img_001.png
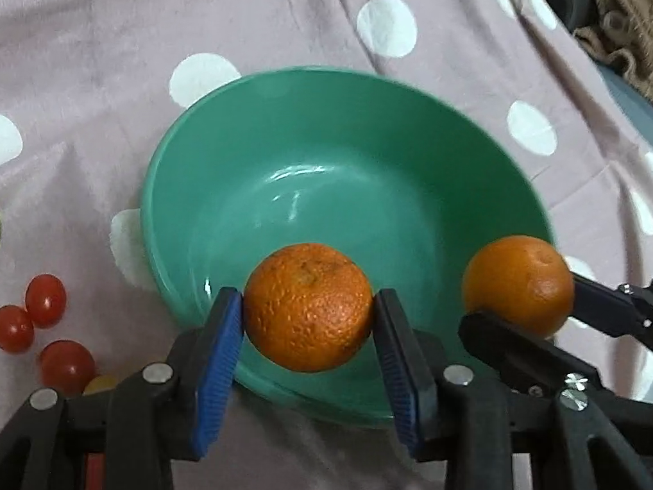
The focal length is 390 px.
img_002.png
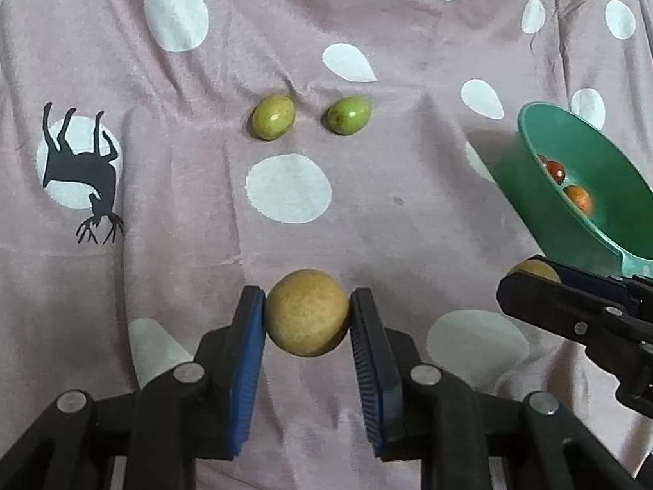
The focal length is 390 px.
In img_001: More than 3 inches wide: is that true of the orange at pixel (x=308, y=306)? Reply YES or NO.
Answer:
NO.
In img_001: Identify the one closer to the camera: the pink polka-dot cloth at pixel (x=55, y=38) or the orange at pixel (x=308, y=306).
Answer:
The orange.
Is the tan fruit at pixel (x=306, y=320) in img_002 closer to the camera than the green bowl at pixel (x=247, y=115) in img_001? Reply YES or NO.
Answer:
YES.
